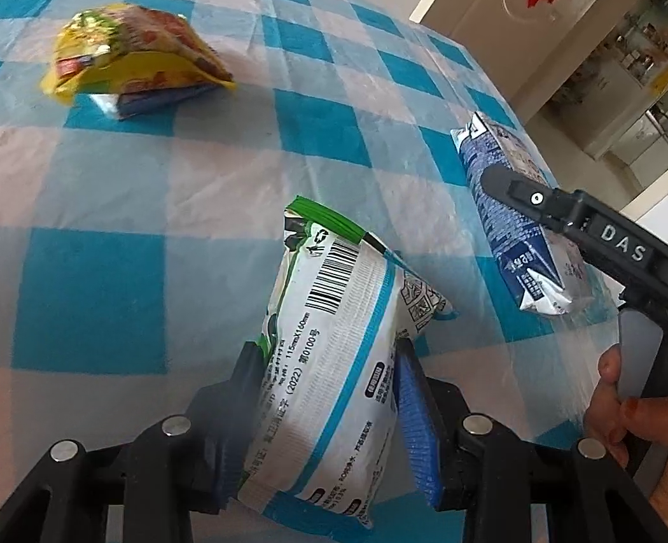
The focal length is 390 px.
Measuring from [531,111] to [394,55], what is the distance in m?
1.70

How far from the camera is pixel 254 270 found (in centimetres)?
15.5

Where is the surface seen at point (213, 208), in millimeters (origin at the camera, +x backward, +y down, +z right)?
(-160, -27, -52)

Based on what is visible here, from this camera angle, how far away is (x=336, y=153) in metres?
0.21

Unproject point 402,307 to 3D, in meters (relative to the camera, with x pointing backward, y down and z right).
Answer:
(-0.120, 0.011, 0.021)

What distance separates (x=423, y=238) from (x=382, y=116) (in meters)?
0.10

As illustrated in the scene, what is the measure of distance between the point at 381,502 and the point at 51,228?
0.16 metres

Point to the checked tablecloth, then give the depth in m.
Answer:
[16,219], 0.114 m

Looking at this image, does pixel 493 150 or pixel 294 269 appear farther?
pixel 493 150

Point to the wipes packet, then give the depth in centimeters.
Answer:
(327, 372), 10.6 centimeters

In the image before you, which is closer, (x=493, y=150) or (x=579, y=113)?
(x=493, y=150)

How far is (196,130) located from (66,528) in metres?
0.18

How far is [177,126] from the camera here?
0.567 ft

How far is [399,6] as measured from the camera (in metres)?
1.26

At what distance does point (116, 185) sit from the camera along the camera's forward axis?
14.3cm

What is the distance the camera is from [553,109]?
2940 millimetres

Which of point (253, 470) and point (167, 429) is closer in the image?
point (167, 429)

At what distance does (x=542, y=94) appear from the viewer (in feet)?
5.08

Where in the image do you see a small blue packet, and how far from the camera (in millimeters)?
[156, 102], 165 millimeters

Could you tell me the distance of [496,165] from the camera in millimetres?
194
